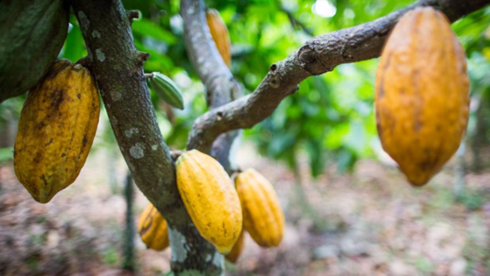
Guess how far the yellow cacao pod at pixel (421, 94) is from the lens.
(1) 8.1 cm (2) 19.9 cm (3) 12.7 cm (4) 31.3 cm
4
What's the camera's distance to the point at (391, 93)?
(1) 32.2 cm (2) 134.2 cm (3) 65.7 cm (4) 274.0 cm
1
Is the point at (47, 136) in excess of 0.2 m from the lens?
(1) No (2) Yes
2
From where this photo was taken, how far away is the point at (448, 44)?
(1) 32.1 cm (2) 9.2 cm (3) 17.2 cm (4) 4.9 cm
1
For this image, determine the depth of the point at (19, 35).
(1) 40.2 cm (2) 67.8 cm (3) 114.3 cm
1
